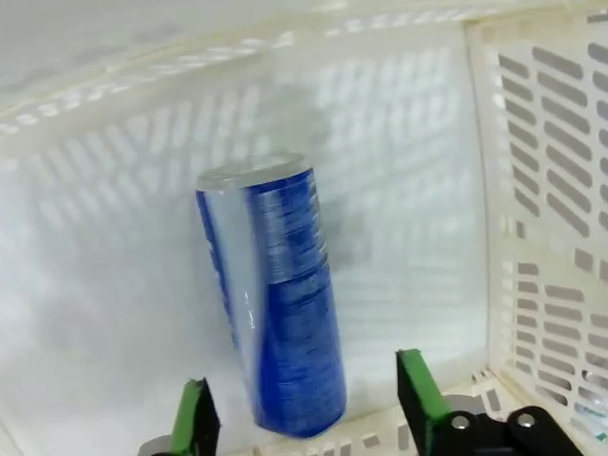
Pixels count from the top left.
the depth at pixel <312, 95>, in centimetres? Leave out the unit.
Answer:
20.4
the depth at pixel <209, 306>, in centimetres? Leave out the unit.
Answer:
22.6
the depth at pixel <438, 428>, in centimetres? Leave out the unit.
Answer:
9.8
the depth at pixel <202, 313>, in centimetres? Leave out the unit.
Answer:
22.6
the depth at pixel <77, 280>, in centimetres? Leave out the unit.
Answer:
20.5
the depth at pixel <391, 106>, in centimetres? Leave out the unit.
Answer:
21.4
